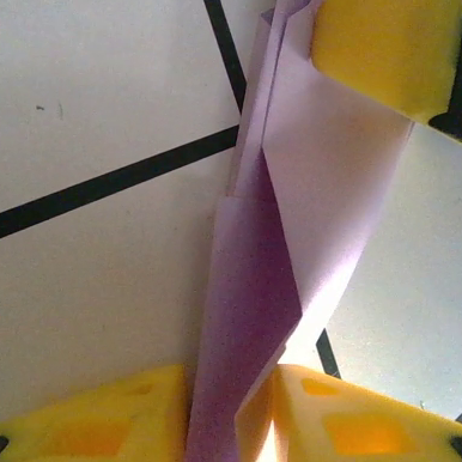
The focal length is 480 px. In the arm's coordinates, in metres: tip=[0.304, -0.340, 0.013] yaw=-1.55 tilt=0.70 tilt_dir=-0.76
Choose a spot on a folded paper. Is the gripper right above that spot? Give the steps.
Folded paper: at (317, 187)
Where the gripper would land: (218, 380)
Offset right in the picture ≈ 0.026 m
Offset up in the picture ≈ 0.040 m
Picture right, in the arm's axes = (cos(yaw), sin(yaw)) = (cos(-1.55), sin(-1.55)) = (0.021, -1.000)
Picture up, in the arm's axes = (-sin(yaw), cos(yaw)) = (1.000, 0.021)
Move = offset right × picture right + offset up × picture up = 0.026 × (0.021, -1.000) + 0.040 × (1.000, 0.021) = (0.041, -0.025) m
New position = tip + move = (0.304, -0.340) + (0.041, -0.025) = (0.345, -0.365) m
Length of the move = √(0.041² + (-0.025)²) = 0.048 m
Lined up (within 0.02 m)? 0.048 ≥ 0.02, so no
